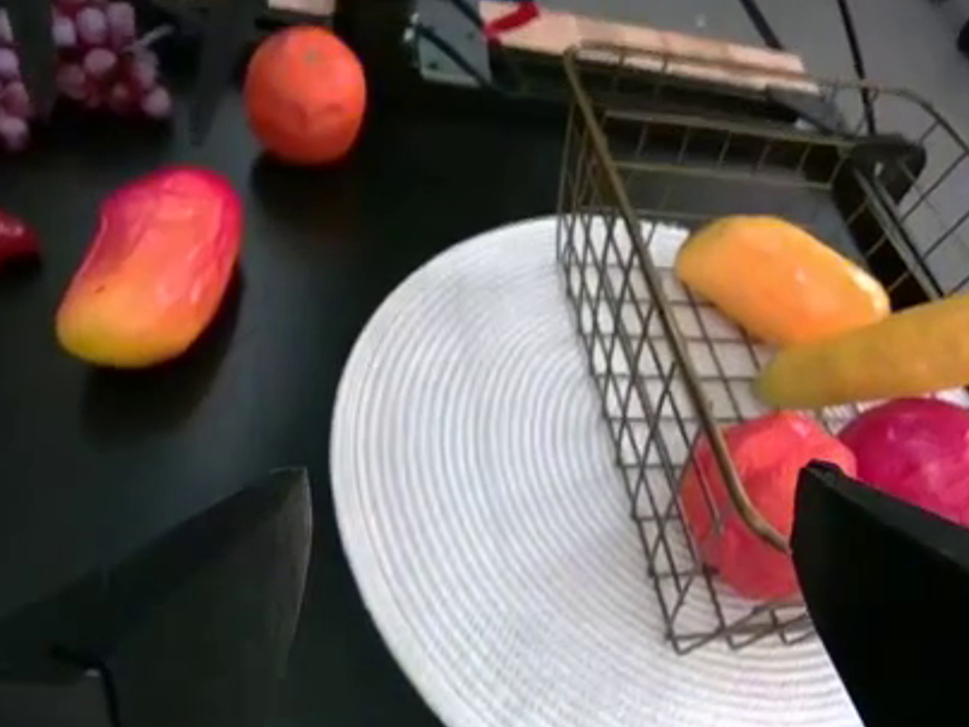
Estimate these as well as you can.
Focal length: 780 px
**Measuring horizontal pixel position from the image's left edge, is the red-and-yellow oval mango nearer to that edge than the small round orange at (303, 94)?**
Yes.

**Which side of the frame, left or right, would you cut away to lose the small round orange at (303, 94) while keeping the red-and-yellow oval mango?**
Right.

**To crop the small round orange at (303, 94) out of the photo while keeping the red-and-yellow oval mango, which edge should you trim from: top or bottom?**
Top.

